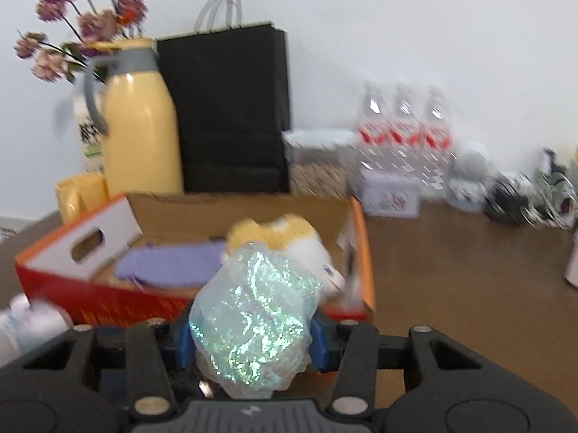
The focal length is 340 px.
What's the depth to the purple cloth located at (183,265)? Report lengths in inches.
15.7 in

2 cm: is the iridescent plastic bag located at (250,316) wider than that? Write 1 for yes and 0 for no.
1

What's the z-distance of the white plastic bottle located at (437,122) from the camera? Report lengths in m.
0.539 m

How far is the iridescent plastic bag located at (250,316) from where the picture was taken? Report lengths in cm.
11.3 cm

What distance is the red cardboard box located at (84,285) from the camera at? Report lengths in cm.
25.6 cm

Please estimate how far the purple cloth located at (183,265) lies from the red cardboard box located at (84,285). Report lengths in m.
0.153 m

